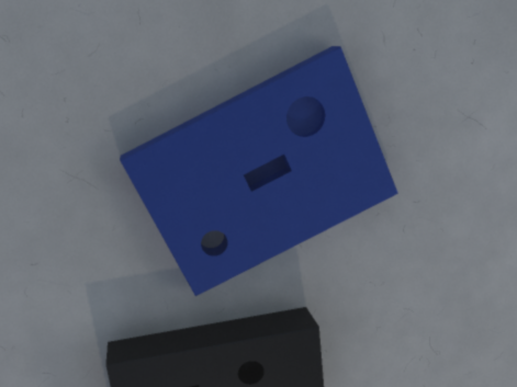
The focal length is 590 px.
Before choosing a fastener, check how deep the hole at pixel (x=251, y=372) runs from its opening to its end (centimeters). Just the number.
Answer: 1
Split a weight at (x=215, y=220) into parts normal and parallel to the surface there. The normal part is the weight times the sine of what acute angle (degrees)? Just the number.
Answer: 90
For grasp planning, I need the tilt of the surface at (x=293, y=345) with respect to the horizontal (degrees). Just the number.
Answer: 0
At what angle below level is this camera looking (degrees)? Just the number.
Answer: 72
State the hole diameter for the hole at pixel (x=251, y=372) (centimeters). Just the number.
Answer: 1
